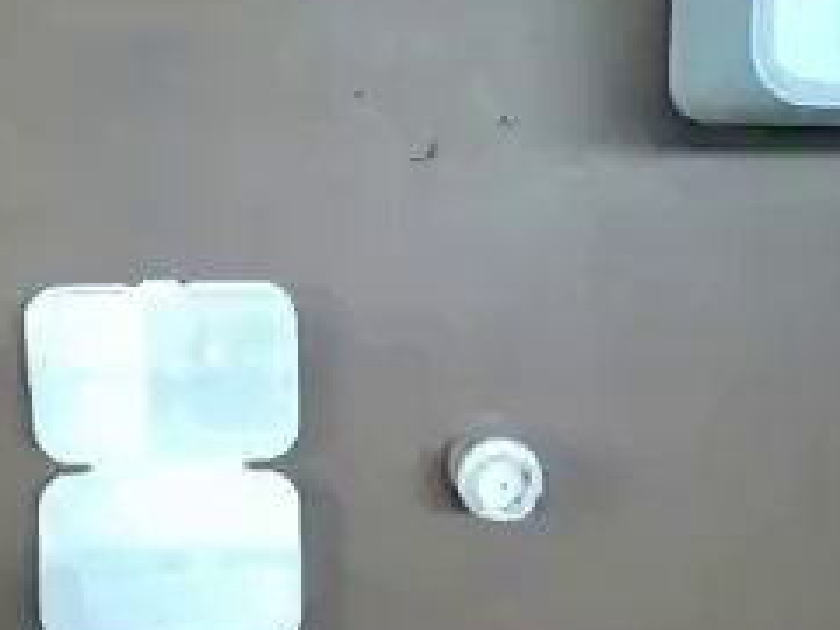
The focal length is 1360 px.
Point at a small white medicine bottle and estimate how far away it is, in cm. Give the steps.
Pixel: (502, 481)
Edges: (446, 479), (544, 479)
Size in the image = 544 − 446 = 98 px
Actual size ≈ 3.9 cm
Depth = focal length × actual size / size in the image = 1360 × 3.9 / 98 = 54.1 cm
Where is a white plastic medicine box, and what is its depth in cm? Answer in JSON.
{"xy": [162, 470], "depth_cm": 56.8}
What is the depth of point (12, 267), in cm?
56.7
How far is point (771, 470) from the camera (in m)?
0.58
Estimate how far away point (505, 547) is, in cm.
58.7
